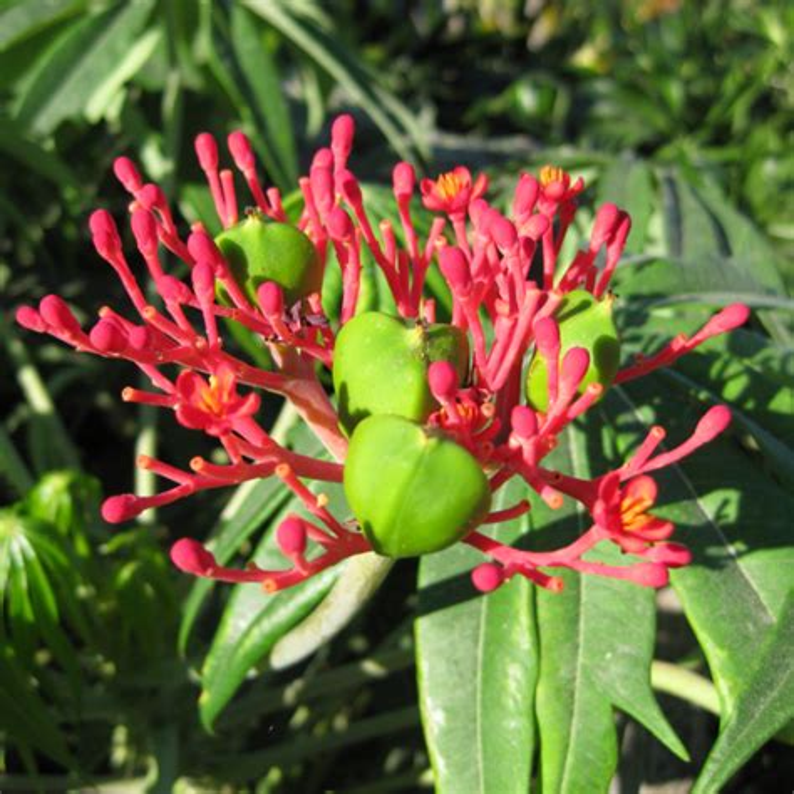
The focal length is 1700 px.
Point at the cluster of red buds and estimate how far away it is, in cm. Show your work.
Location: (384, 362)
Endpoints: (22, 307), (696, 448)
Apparent size = sqrt((696 - 22)^2 + (448 - 307)^2) = 689 px
Actual size: about 11.2 cm
Distance from the camera = focal length * actual size / apparent size = 1700 * 11.2 / 689 = 27.6 cm
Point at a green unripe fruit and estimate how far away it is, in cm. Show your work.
Location: (412, 486)
Endpoints: (350, 441), (469, 530)
Apparent size = sqrt((469 - 350)^2 + (530 - 441)^2) = 149 px
Actual size: about 2.2 cm
Distance from the camera = focal length * actual size / apparent size = 1700 * 2.2 / 149 = 25.1 cm
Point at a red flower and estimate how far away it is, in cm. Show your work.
Location: (211, 402)
Endpoints: (176, 394), (258, 407)
Apparent size = sqrt((258 - 176)^2 + (407 - 394)^2) = 83 px
Actual size: about 1.3 cm
Distance from the camera = focal length * actual size / apparent size = 1700 * 1.3 / 83 = 26.6 cm
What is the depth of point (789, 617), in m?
0.303
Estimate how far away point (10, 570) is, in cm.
35.6
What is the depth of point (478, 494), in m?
0.259
